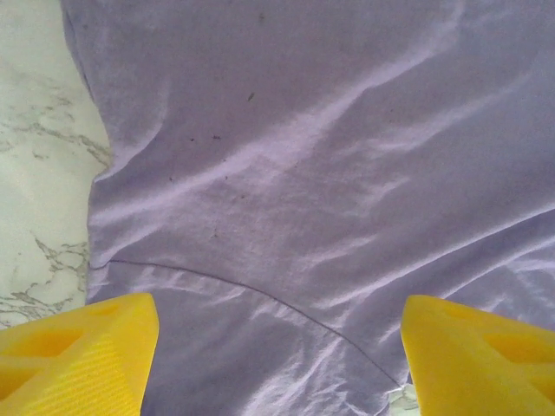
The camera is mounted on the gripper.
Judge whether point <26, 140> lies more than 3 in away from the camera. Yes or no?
yes
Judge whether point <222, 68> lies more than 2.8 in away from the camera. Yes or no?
yes
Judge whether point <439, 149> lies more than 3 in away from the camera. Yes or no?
yes
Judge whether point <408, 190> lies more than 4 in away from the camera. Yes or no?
yes
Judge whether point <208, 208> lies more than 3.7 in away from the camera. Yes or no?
yes
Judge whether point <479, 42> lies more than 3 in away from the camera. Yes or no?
yes
